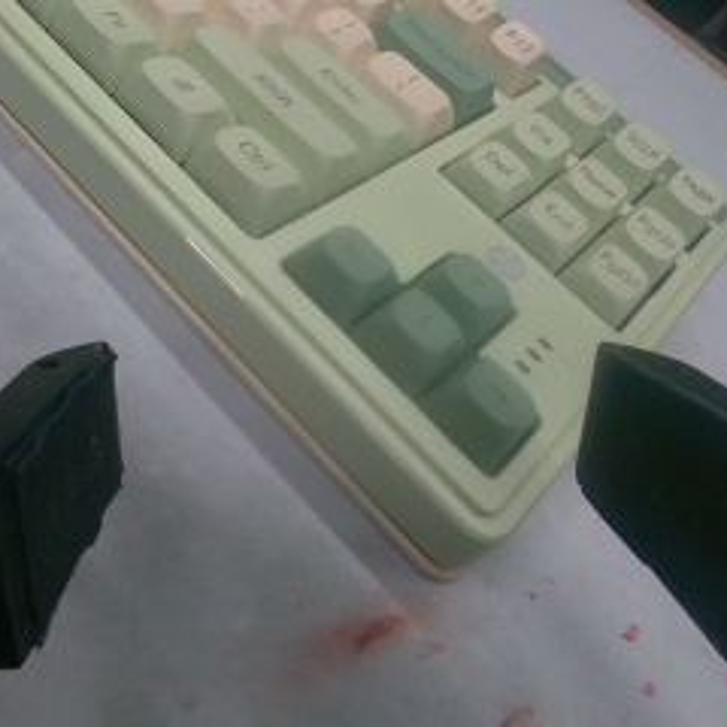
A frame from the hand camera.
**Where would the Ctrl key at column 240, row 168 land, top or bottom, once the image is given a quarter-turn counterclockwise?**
Bottom.

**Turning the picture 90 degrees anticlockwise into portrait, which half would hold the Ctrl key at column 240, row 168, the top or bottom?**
Bottom.

